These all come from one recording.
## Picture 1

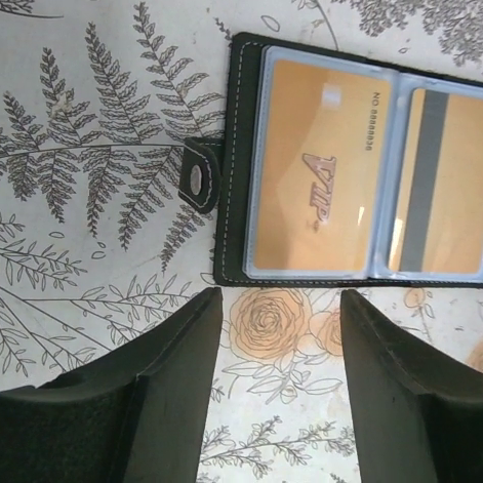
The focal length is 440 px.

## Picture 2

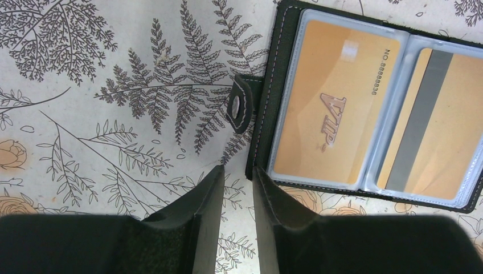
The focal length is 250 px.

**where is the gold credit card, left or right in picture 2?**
right

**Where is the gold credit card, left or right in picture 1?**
right

